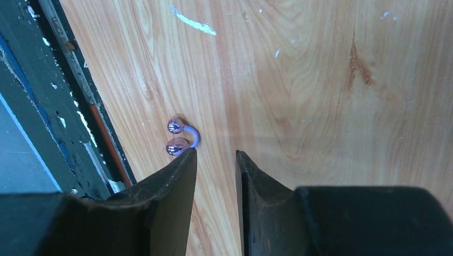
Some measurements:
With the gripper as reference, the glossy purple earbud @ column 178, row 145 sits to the left.
